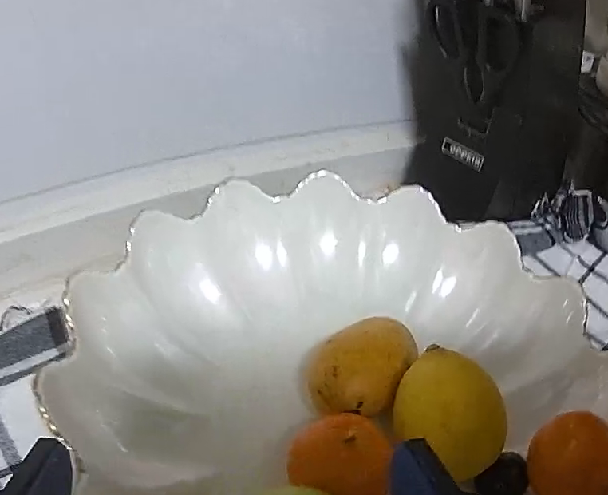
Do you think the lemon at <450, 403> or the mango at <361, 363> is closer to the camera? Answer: the lemon
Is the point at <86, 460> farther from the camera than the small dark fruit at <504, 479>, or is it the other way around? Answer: the small dark fruit at <504, 479>
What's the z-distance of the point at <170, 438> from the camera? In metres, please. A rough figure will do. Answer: 0.21 metres
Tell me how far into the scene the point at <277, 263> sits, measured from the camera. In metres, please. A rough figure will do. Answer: 0.30 metres
